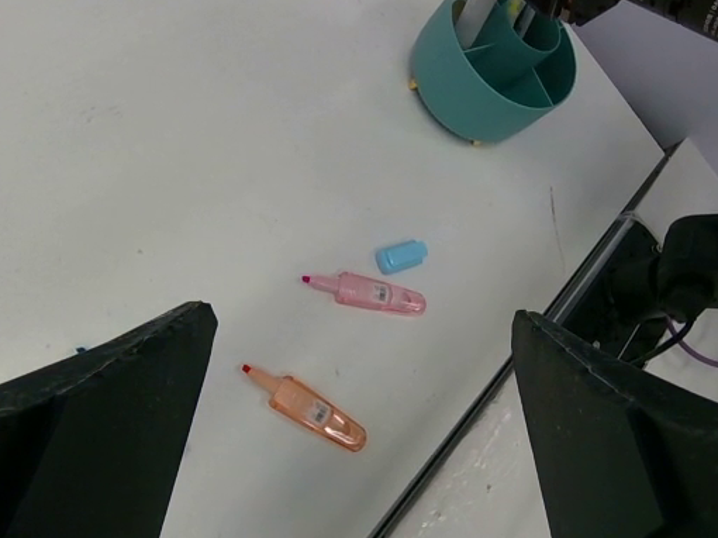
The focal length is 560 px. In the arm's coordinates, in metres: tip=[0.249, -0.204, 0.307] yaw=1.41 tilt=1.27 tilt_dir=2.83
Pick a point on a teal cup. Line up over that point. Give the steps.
Teal cup: pixel (486, 90)
Where the gripper would land: (197, 404)
Gap right in the picture ≈ 0.200 m
Gap up in the picture ≈ 0.270 m
Picture right, in the arm's axes = (cos(yaw), sin(yaw)) = (cos(1.41), sin(1.41)) = (0.160, 0.987)
Picture up, in the arm's axes = (-sin(yaw), cos(yaw)) = (-0.987, 0.160)
Move = gap right × picture right + gap up × picture up = 0.200 × (0.160, 0.987) + 0.270 × (-0.987, 0.160) = (-0.234, 0.241) m
New position = tip + move = (0.249, -0.204) + (-0.234, 0.241) = (0.015, 0.037) m
Distance to move = √((-0.234)² + 0.241²) = 0.336 m
Already lined up (within 0.02 m)? 0.336 ≥ 0.02, so no
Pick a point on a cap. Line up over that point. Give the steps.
Cap: pixel (404, 255)
Where the gripper would land: (197, 404)
Gap right in the picture ≈ 0.160 m
Gap up in the picture ≈ 0.135 m
Picture right, in the arm's axes = (cos(yaw), sin(yaw)) = (cos(1.41), sin(1.41)) = (0.160, 0.987)
Picture up, in the arm's axes = (-sin(yaw), cos(yaw)) = (-0.987, 0.160)
Move = gap right × picture right + gap up × picture up = 0.160 × (0.160, 0.987) + 0.135 × (-0.987, 0.160) = (-0.108, 0.180) m
New position = tip + move = (0.249, -0.204) + (-0.108, 0.180) = (0.141, -0.024) m
Distance to move = √((-0.108)² + 0.180²) = 0.210 m
Already lined up (within 0.02 m)? 0.210 ≥ 0.02, so no
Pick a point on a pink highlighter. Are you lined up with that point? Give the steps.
Pink highlighter: pixel (355, 290)
Where the gripper would land: (197, 404)
Gap right in the picture ≈ 0.116 m
Gap up in the picture ≈ 0.098 m
Picture right, in the arm's axes = (cos(yaw), sin(yaw)) = (cos(1.41), sin(1.41)) = (0.160, 0.987)
Picture up, in the arm's axes = (-sin(yaw), cos(yaw)) = (-0.987, 0.160)
Move = gap right × picture right + gap up × picture up = 0.116 × (0.160, 0.987) + 0.098 × (-0.987, 0.160) = (-0.078, 0.130) m
New position = tip + move = (0.249, -0.204) + (-0.078, 0.130) = (0.171, -0.074) m
Distance to move = √((-0.078)² + 0.130²) = 0.152 m
Lined up (within 0.02 m)? 0.152 ≥ 0.02, so no
